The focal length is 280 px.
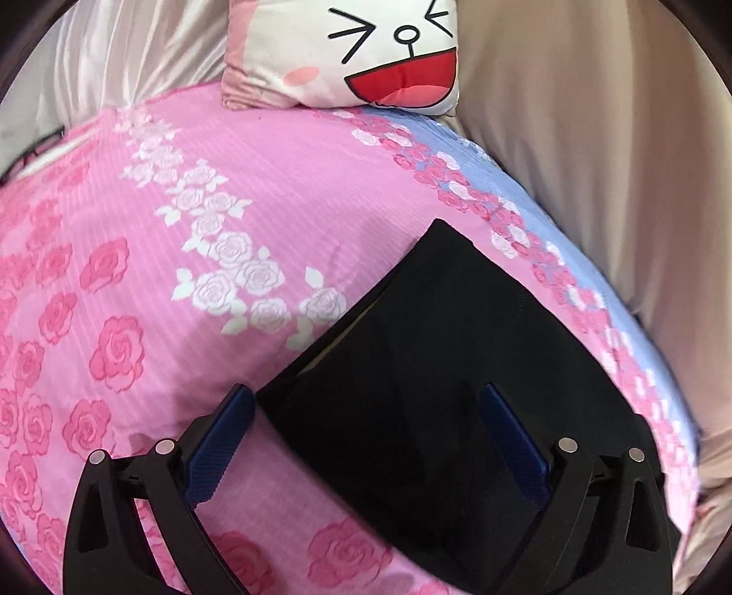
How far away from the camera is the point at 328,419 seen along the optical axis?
10.9 cm

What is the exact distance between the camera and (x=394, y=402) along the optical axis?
11.7cm

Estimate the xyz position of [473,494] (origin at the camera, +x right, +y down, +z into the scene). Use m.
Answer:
(0.048, 0.086, 0.102)

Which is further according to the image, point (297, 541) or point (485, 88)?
point (485, 88)

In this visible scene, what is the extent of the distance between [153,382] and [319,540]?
0.320 feet

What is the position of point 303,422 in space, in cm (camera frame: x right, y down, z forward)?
(-2.6, 4.7, 10.6)

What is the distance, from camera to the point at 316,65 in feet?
0.779

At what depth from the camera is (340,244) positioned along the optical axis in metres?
0.177

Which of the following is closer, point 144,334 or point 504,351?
point 144,334

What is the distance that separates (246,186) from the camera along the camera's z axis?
177 mm

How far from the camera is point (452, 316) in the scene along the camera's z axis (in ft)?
0.470

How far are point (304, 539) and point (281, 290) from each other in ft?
0.397

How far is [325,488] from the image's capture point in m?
0.100

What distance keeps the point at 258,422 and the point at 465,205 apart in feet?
0.907

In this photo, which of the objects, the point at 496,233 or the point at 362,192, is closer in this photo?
the point at 362,192

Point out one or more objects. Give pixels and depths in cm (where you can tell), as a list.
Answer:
- cartoon-face pillow (366, 51)
- pink rose bedspread (206, 229): 14.6 cm
- black pants (439, 366): 12.9 cm

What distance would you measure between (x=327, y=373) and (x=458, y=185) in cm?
28.0

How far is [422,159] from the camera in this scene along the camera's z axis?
305 millimetres
